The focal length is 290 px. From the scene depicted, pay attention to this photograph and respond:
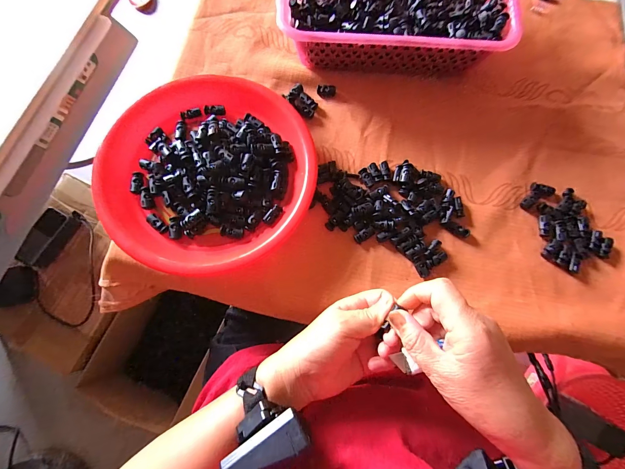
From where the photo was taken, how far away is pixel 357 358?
0.29 meters

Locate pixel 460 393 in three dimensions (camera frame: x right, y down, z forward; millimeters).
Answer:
(111, 119, 214)

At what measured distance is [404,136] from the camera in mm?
402

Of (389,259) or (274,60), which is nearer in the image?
(389,259)

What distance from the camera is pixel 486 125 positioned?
1.323 feet

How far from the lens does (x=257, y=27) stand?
1.450ft

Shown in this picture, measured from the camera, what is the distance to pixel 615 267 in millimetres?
363

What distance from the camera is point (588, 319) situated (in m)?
0.35

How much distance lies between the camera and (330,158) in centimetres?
39.2

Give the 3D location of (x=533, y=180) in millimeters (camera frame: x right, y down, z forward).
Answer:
(299, -74, 386)

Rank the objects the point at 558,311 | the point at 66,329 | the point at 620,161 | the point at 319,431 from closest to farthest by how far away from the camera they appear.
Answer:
the point at 319,431
the point at 558,311
the point at 620,161
the point at 66,329

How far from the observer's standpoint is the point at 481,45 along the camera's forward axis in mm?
359

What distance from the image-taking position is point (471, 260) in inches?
14.22

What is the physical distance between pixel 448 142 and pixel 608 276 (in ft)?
0.86

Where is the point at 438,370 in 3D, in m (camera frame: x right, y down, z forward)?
(0.099, 0.107, 0.223)

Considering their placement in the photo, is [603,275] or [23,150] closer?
[603,275]

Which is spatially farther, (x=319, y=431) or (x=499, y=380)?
(x=319, y=431)

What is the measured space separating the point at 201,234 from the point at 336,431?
257 millimetres

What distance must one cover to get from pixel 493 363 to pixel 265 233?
0.827 feet

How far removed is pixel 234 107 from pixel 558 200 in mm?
449

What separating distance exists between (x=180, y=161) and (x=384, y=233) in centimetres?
26.9

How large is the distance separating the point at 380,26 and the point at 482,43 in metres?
0.13

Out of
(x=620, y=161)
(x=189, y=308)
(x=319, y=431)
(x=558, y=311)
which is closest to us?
(x=319, y=431)
